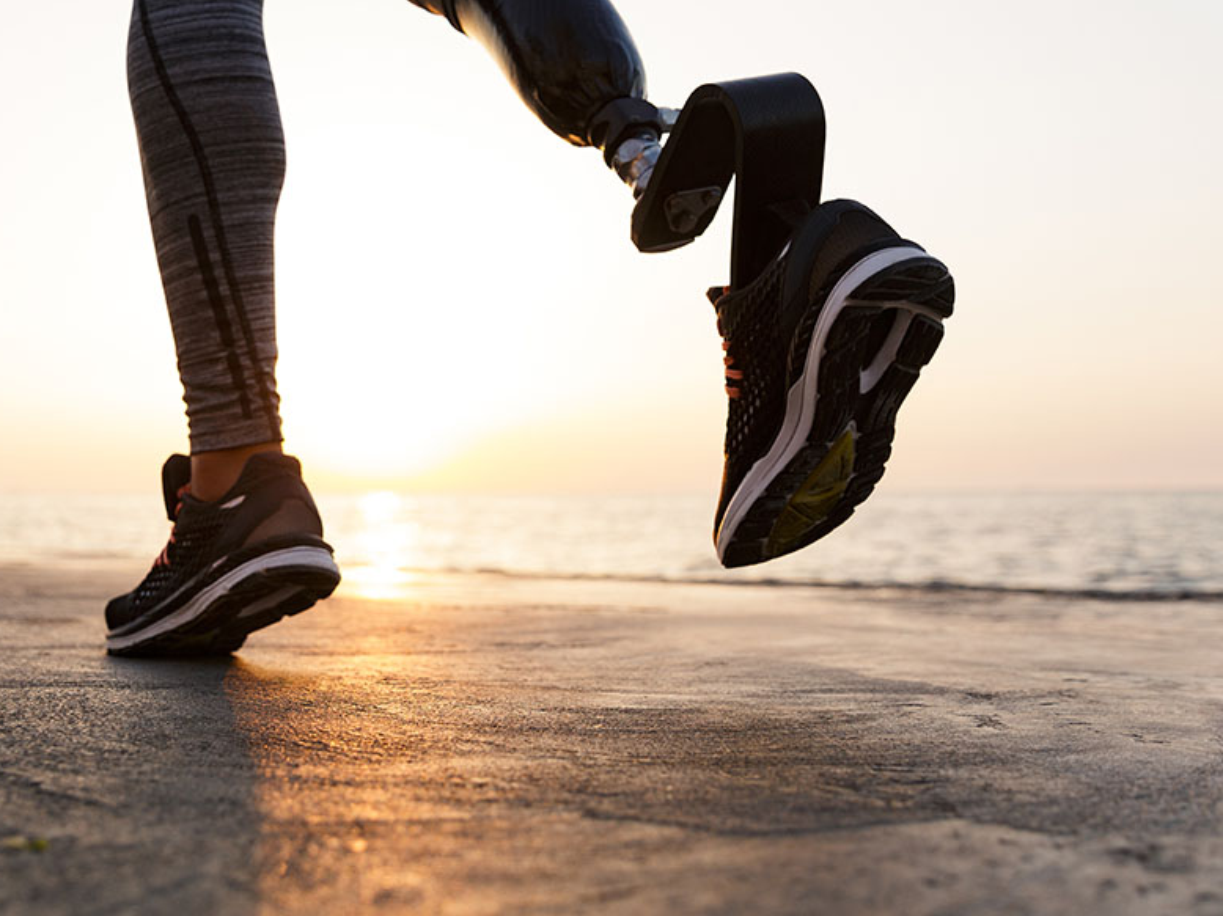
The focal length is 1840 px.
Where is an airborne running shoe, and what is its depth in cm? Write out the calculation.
Position in the image: (818, 377)
Edge pixels: (742, 566), (874, 216)
Apparent size = √((874 - 742)² + (566 - 216)²) = 374 px
Actual size ≈ 25.1 cm
Distance from the camera = focal length · actual size / apparent size = 1840 · 25.1 / 374 = 123.5 cm
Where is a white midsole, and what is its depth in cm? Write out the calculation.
Position in the image: (808, 387)
Edge pixels: (717, 560), (906, 244)
Apparent size = √((906 - 717)² + (560 - 244)²) = 368 px
Actual size ≈ 24.6 cm
Distance from the camera = focal length · actual size / apparent size = 1840 · 24.6 / 368 = 123.0 cm
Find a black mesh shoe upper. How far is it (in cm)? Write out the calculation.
Position in the image: (783, 329)
Edge pixels: (716, 520), (844, 200)
Apparent size = √((844 - 716)² + (520 - 200)²) = 345 px
Actual size ≈ 23.3 cm
Distance from the camera = focal length · actual size / apparent size = 1840 · 23.3 / 345 = 124.3 cm
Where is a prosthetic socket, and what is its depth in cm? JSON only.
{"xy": [554, 35], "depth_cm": 129.6}
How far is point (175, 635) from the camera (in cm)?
153.1
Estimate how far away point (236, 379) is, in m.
1.467
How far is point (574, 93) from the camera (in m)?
1.308
